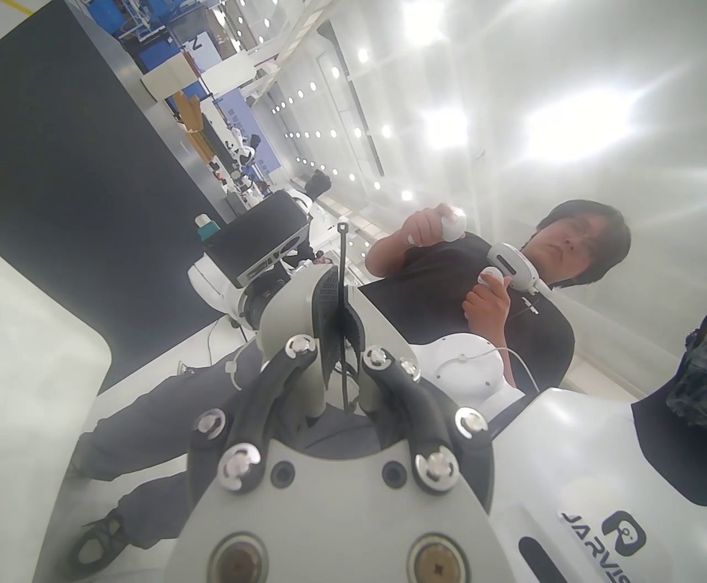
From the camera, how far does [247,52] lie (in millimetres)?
5444

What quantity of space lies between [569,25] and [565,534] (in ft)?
14.483

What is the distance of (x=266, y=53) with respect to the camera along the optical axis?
18.351 feet

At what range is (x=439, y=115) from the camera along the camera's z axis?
175.57 inches

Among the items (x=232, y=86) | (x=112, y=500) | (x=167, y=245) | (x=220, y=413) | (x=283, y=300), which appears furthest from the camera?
(x=232, y=86)

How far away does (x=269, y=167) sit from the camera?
631.5cm

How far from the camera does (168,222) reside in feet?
2.027

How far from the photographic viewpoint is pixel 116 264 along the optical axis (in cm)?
61.9

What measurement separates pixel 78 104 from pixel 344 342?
72.3cm

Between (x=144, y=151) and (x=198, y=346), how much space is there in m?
0.543

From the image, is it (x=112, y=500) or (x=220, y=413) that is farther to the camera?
(x=112, y=500)

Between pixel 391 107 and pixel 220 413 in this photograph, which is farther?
pixel 391 107

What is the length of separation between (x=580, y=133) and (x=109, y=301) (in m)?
4.610

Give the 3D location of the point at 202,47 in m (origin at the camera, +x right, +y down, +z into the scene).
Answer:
(-2.694, -4.645, 4.686)

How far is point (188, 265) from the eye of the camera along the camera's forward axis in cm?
68.2

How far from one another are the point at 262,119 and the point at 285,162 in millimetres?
1153

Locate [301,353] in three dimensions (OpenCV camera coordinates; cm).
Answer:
(-1.4, 2.1, 9.0)

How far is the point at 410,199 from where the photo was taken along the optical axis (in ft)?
19.988

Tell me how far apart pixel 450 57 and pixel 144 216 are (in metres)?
5.046

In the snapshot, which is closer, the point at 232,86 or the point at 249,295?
the point at 249,295

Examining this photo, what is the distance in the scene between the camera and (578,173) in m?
3.236

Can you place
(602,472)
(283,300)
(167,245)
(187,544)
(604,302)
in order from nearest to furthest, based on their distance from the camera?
(187,544)
(283,300)
(602,472)
(167,245)
(604,302)

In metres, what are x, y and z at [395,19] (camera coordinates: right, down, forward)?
(0.853, -4.468, 4.061)
